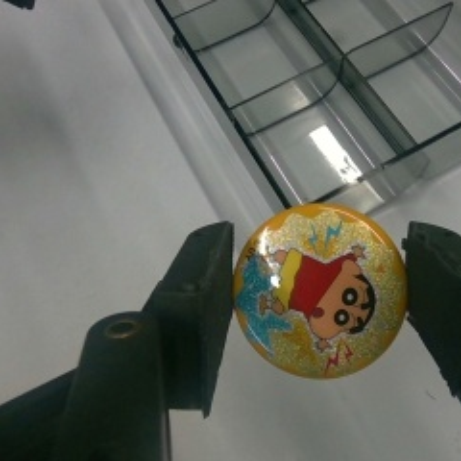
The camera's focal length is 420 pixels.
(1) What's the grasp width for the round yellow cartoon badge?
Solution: 36 millimeters
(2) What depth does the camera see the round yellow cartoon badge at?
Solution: 87 millimeters
